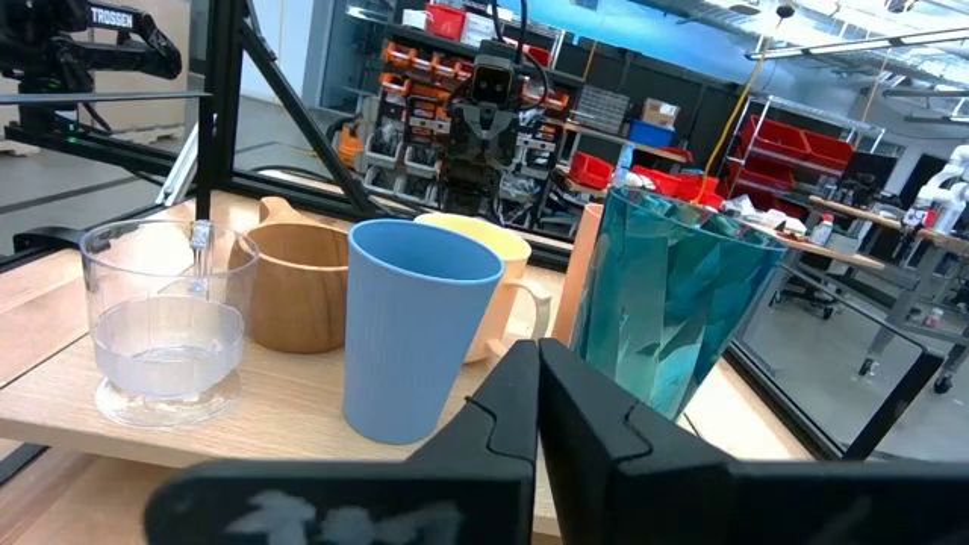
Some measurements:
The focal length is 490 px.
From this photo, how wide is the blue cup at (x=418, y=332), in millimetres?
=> 64
